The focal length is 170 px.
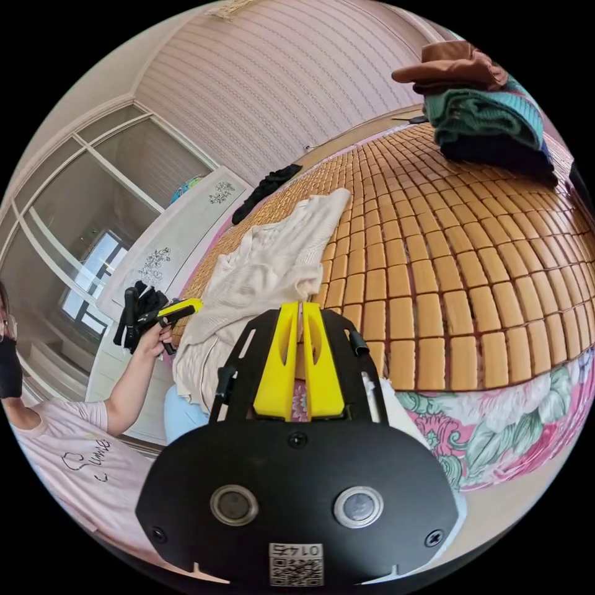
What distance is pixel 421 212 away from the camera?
0.184 meters

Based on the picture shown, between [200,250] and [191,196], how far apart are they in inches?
23.28

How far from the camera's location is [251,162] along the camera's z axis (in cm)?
160.0

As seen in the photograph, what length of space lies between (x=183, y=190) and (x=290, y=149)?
4.050ft

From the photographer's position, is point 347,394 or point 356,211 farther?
point 356,211

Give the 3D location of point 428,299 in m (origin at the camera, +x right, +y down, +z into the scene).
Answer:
(0.123, -0.004, 0.134)

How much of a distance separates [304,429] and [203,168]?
2.568 m

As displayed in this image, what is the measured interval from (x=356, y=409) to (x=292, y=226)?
42.2cm

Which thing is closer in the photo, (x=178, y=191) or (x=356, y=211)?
(x=356, y=211)

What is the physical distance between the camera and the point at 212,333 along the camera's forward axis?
337 mm

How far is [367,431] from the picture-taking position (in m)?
0.044

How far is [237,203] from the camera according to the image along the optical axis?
5.525 ft

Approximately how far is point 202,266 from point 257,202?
59.2 centimetres

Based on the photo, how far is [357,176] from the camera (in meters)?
0.369

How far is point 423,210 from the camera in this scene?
183mm

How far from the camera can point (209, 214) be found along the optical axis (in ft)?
4.782

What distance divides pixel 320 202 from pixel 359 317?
1.082 ft

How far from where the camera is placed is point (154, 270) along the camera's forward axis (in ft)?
3.535

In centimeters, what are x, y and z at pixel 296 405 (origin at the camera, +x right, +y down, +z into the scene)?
(0.2, 10.8, 16.8)

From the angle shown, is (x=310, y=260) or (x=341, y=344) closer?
(x=341, y=344)

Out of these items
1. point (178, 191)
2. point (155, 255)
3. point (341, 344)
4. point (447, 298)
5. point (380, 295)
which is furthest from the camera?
point (178, 191)

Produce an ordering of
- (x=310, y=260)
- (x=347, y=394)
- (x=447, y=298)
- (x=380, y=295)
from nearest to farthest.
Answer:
(x=347, y=394) < (x=447, y=298) < (x=380, y=295) < (x=310, y=260)

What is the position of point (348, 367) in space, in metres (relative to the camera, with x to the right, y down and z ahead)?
(0.023, 0.028, 0.072)
